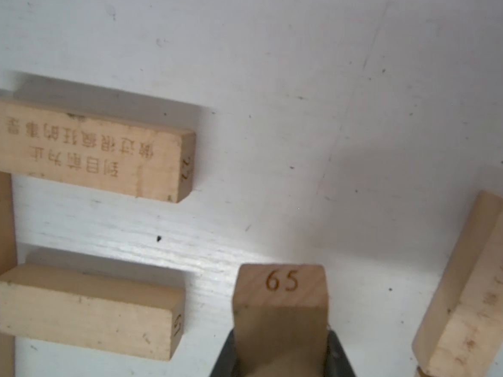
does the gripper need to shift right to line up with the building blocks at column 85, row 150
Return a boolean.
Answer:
False
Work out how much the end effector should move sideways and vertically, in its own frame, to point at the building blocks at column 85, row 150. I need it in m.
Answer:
Left: 0.069 m, up: 0.053 m
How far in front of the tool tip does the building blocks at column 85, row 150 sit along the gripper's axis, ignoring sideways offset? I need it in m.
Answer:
0.032 m
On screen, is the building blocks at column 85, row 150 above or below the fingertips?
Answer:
Above
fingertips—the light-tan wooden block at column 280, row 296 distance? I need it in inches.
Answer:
1.3 in
